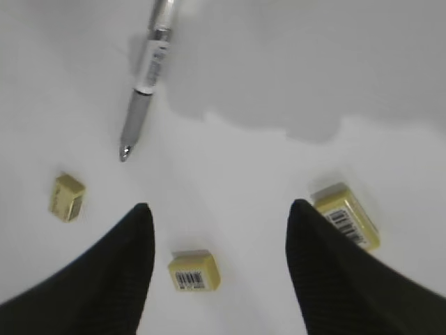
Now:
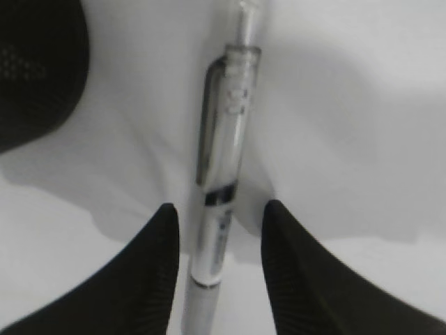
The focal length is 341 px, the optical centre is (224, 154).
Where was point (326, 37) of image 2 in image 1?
out of view
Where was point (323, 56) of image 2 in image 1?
out of view
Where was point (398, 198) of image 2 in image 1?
[240, 62]
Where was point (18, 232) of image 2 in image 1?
[39, 44]
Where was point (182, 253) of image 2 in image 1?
[126, 78]
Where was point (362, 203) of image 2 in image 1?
[222, 61]
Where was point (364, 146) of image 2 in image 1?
[228, 25]
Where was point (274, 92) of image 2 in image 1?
out of view
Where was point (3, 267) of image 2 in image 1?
[25, 67]
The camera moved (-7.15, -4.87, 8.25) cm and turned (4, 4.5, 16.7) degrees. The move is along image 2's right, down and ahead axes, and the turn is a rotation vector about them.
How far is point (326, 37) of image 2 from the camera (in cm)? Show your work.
Match in image 1: out of view, so can't triangulate
Depth by eye ≈ 9.4 cm
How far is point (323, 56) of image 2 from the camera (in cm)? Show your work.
Match in image 1: out of view, so can't triangulate
Depth by eye ≈ 9.6 cm
